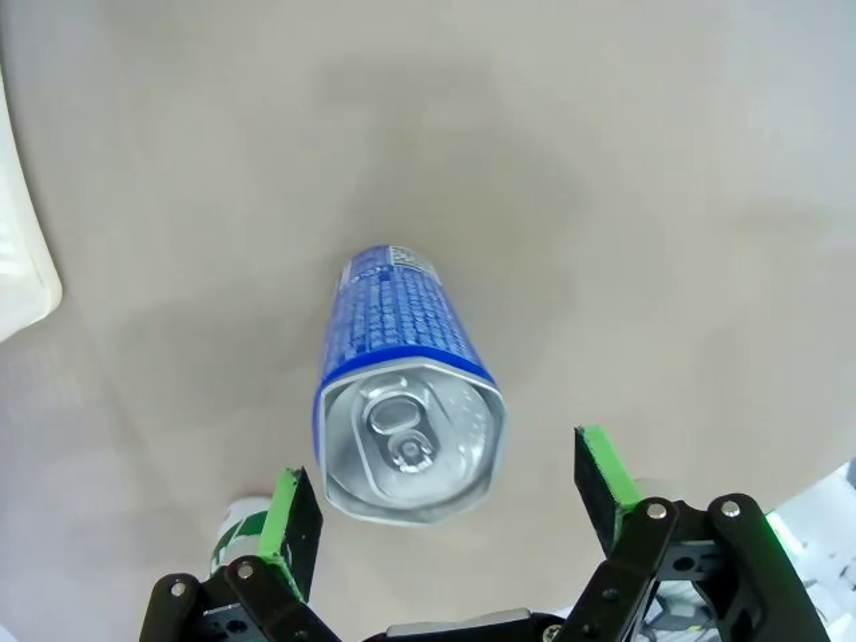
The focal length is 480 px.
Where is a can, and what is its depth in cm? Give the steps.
Pixel: (408, 413)
Endpoints: (322, 372), (503, 404)
Span in pixels = √((503 − 322)² + (404 − 372)²) = 184 px
Physical span ≈ 4.6 cm
Depth = focal length × physical span ÷ span in pixels = 480 × 4.6 ÷ 184 = 12.0 cm
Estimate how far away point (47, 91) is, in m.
0.176
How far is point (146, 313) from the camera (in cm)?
22.8
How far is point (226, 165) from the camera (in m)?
0.208
